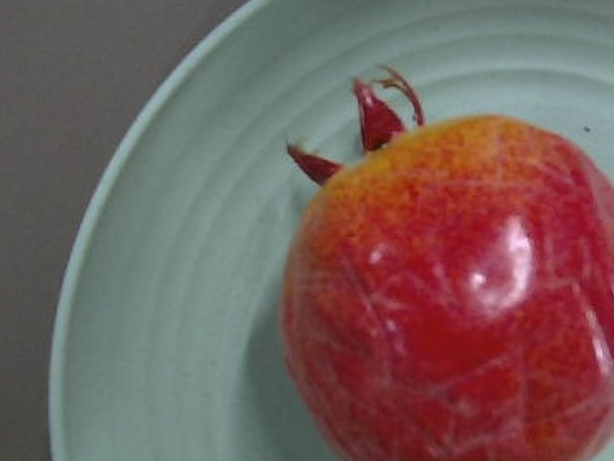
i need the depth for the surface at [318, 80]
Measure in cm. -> ~19.2 cm
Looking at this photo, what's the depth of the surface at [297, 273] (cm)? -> ~14.9 cm
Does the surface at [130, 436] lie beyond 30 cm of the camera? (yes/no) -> no
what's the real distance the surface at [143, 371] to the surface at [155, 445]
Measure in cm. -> ~1.8 cm
